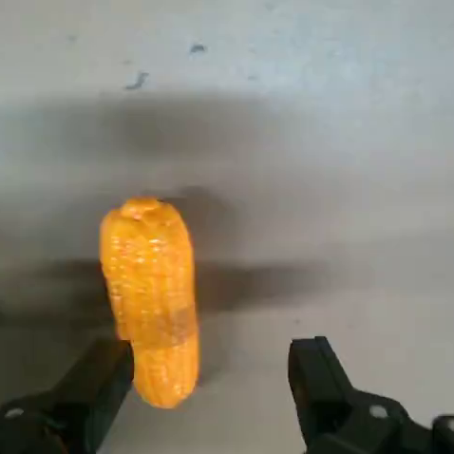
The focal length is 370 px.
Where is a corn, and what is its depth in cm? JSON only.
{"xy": [144, 240], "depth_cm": 17.1}
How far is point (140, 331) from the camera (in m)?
0.188
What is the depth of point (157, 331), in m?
0.189
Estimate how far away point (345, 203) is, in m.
0.211
